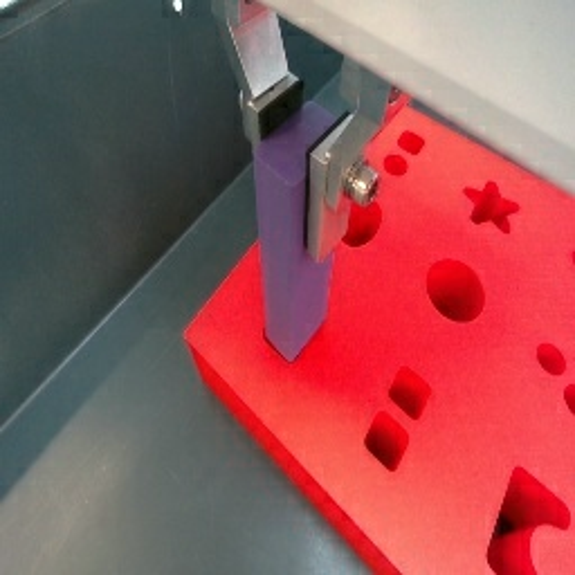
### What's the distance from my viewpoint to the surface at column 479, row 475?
About 6.7 in

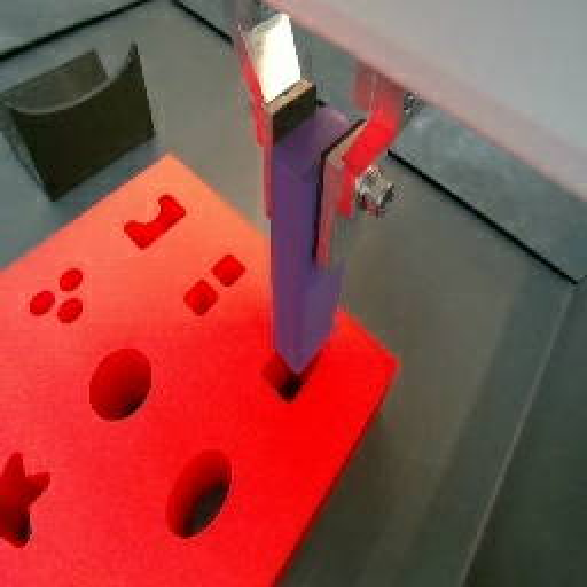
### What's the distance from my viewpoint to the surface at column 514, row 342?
About 11.6 in

